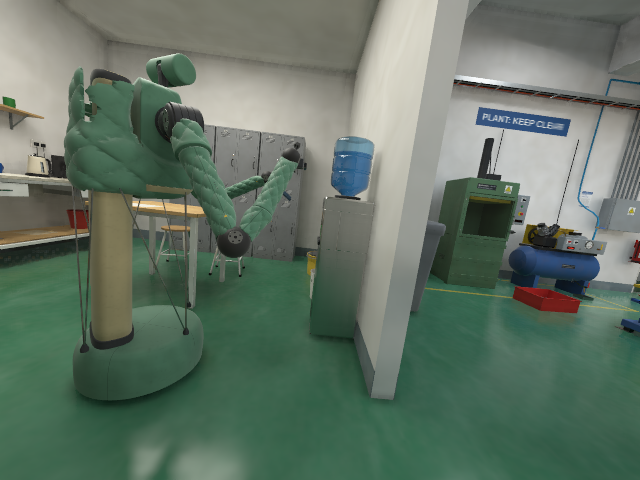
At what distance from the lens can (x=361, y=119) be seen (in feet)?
8.37

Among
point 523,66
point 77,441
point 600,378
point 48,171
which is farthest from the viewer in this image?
point 523,66

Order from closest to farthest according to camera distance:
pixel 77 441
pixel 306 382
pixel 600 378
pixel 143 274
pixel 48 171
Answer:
pixel 77 441
pixel 306 382
pixel 600 378
pixel 143 274
pixel 48 171

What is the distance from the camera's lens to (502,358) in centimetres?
169.4

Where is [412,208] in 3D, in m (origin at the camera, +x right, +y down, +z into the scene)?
(0.409, -0.139, 1.054)

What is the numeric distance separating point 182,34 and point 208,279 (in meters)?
3.27

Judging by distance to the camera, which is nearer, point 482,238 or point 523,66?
point 482,238

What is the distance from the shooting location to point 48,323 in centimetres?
148.4

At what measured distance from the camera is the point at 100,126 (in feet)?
2.79

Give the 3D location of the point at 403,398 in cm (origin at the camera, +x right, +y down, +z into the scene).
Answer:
(42.9, 81.4, 122.4)

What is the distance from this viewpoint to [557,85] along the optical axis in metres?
3.68

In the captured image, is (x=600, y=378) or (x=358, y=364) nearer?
(x=358, y=364)

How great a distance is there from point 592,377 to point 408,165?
1.98 m

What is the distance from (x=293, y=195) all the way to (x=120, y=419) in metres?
2.87

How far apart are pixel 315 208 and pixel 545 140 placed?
383.3 cm

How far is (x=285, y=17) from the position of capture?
2642 mm

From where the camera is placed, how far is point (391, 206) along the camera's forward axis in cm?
121.0

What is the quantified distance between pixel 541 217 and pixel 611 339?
2430 mm

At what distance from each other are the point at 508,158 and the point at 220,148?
14.628ft

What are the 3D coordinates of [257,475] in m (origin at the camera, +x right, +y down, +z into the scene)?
(-0.213, 0.803, 0.813)

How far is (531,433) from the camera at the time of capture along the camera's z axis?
3.631 feet

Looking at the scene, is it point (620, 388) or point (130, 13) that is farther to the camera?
point (130, 13)

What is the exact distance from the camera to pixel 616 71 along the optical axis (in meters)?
3.59
